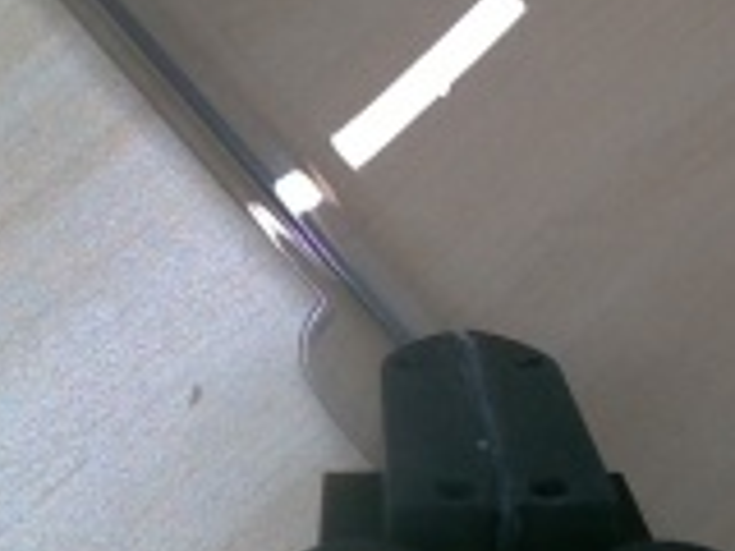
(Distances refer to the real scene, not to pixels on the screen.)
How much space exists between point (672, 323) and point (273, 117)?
56 mm

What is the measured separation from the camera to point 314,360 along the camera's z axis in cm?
12.0

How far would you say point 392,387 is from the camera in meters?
0.089

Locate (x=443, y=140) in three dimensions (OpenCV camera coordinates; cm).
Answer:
(0.9, -1.7, 12.6)

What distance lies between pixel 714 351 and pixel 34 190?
0.085 m

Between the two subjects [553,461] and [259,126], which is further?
[259,126]

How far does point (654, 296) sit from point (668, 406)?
14mm

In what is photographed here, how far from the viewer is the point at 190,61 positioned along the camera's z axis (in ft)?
0.415

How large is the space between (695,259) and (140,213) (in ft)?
0.225

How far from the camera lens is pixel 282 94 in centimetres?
12.6

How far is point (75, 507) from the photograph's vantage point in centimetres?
11.5

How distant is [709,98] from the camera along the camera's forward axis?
0.422 feet

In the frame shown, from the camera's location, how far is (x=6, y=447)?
116 mm

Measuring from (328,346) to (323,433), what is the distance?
1.1 centimetres

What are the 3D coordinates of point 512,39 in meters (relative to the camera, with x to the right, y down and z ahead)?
(0.018, -0.030, 0.129)

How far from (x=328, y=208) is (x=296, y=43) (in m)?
0.022

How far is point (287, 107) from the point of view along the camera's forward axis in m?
0.126

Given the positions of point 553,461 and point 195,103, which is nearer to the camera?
point 553,461

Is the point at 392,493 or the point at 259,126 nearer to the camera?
the point at 392,493

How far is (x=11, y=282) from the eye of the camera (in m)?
0.120

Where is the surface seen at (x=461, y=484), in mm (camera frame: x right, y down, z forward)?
(7, 17, 78)
